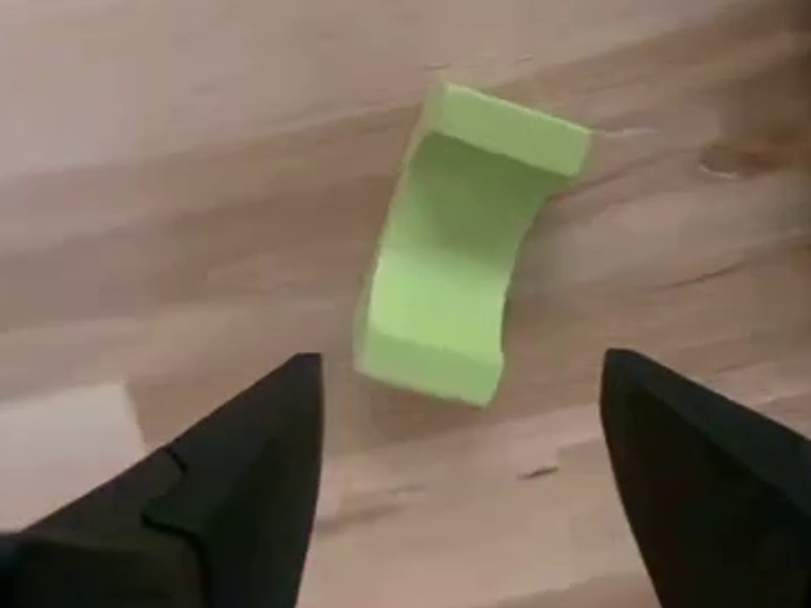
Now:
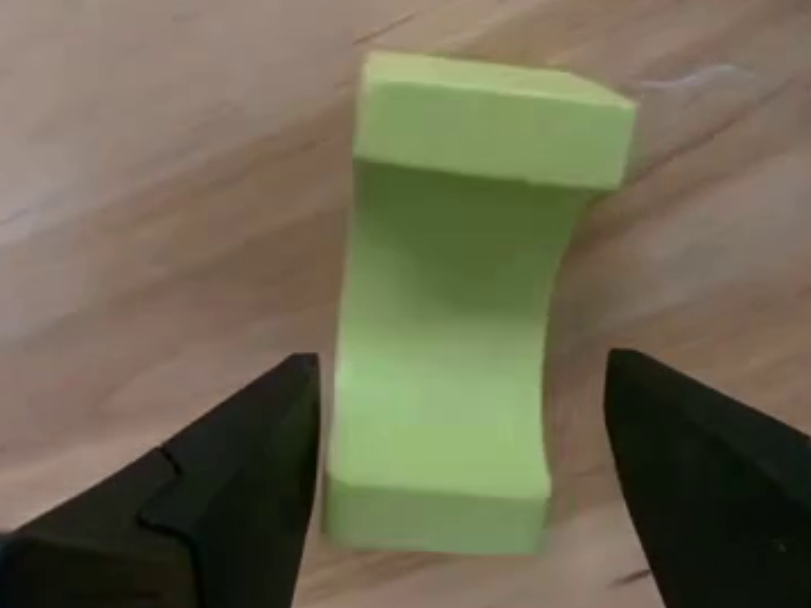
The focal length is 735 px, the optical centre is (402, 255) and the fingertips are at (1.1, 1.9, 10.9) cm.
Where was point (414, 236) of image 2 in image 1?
[447, 192]
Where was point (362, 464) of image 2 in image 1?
[387, 320]
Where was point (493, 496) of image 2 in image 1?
[467, 357]
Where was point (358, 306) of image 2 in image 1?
[401, 226]
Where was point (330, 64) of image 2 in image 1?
[403, 83]
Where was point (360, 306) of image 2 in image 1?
[403, 225]
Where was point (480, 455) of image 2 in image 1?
[461, 332]
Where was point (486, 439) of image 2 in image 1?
[466, 324]
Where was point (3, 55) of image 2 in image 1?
[183, 35]
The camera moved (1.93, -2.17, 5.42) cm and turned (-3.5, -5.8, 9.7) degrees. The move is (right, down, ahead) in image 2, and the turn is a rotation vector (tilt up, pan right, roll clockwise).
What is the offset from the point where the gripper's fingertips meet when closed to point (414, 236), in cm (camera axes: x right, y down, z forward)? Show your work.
Same point in image 1: (447, 192)
Lens distortion: small
With the camera's turn undone = (447, 192) rotated by (3.5, 5.8, -9.7) degrees = (507, 133)
Shift in y = 133 - 236 = -103 px
Pixels from centre = 133 - 255 = -122 px
Depth = (focal length · move down - pixels from centre · move ahead) / shift = (735 · (-2.17) - (-122) · 5.42) / (-103) = (-1594.95 - (-661.24)) / (-103) = -933.71 / (-103) = 9.1 cm
Right of the camera = (x - centre x) · depth / focal length = (414 - 402) · 9.1 / 735 = 0.1 cm
Down from the camera = (y - centre y) · depth / focal length = (236 - 255) · 9.1 / 735 = -0.2 cm
Offset = (right, down, depth) - fingertips = (0.1, -0.2, 9.1) - (1.1, 1.9, 10.9) = (-1.0, -2.1, -1.8) cm
Would the fingertips close on that exact spot? no
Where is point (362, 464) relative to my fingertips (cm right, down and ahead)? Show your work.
Same point in image 1: (387, 320)
Lens distortion: small
With the camera's turn undone = (387, 320) rotated by (3.5, 5.8, -9.7) degrees = (469, 271)
Shift in y = 271 - 464 = -193 px
Pixels from centre = 271 - 255 = 16 px
Depth = (focal length · move down - pixels from centre · move ahead) / shift = (735 · (-2.17) - 16 · 5.42) / (-193) = (-1594.95 - 86.72) / (-193) = -1681.67 / (-193) = 8.7 cm
Right of the camera = (x - centre x) · depth / focal length = (362 - 402) · 8.7 / 735 = -0.5 cm
Down from the camera = (y - centre y) · depth / focal length = (464 - 255) · 8.7 / 735 = 2.5 cm
Offset = (right, down, depth) - fingertips = (-0.5, 2.5, 8.7) - (1.1, 1.9, 10.9) = (-1.6, 0.6, -2.2) cm
Would the fingertips close on that exact spot? yes
